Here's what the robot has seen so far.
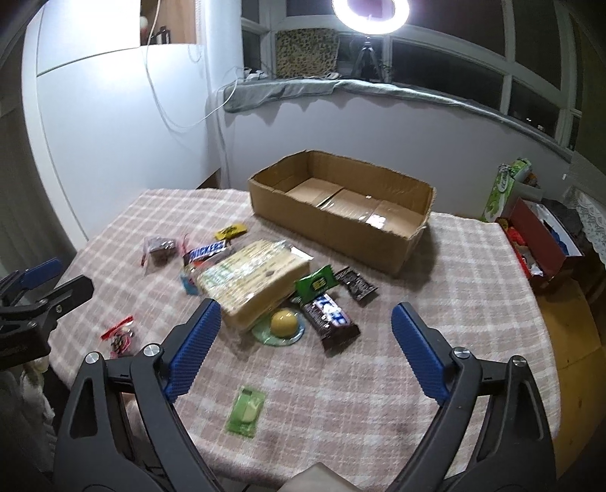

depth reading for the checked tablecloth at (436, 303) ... 23.6 cm
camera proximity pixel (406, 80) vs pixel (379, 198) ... pixel (379, 198)
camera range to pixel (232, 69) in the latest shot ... 77.1 cm
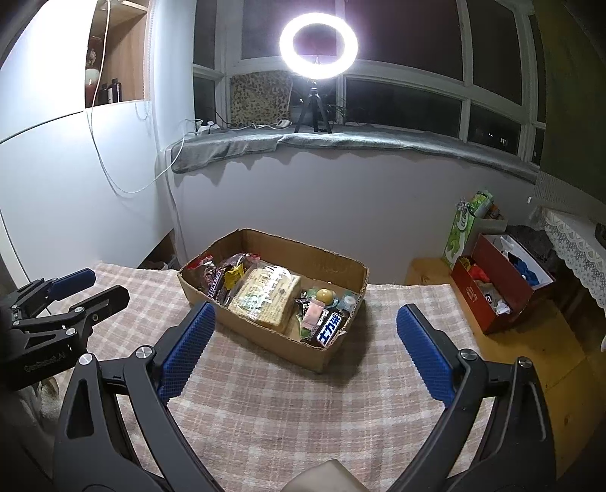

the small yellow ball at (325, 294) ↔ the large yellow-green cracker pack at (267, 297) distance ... 8.5 cm
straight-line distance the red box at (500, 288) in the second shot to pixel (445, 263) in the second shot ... 29.0 cm
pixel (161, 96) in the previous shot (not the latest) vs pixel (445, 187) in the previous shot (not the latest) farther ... pixel (445, 187) in the previous shot (not the latest)
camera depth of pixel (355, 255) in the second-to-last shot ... 28.9 cm
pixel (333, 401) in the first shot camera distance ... 16.3 cm
